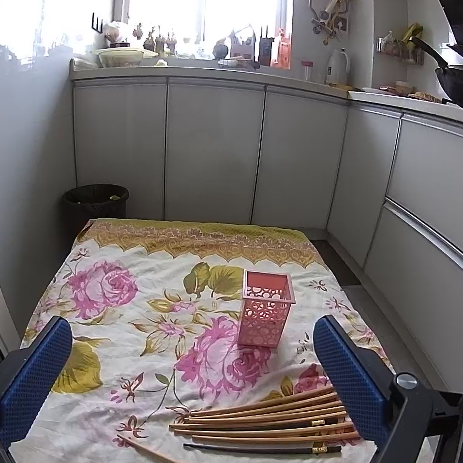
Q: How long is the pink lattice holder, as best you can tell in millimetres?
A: 120 mm.
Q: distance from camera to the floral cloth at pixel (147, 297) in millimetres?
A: 547 mm.
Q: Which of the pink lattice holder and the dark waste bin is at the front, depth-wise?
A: The pink lattice holder.
